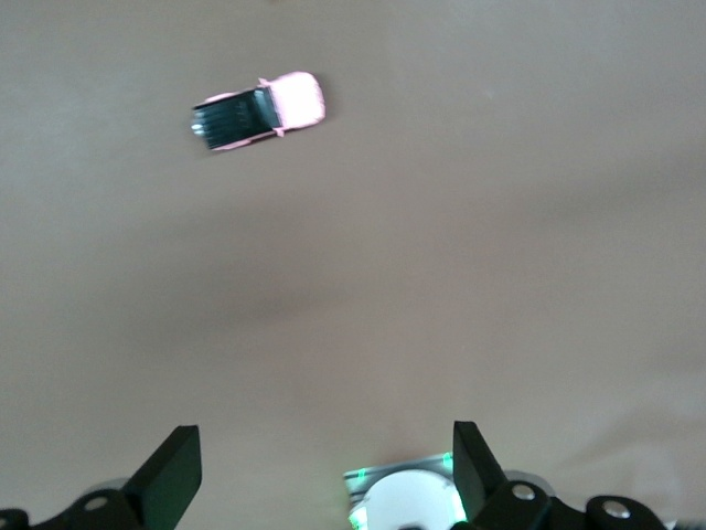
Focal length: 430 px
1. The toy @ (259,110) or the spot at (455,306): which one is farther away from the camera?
the spot at (455,306)
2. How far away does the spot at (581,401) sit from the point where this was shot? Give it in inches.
24.0 in
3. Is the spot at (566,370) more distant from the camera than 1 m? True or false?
false
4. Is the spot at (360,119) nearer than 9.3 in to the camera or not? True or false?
false
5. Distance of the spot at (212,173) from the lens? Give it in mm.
488 mm
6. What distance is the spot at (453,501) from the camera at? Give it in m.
0.636 m
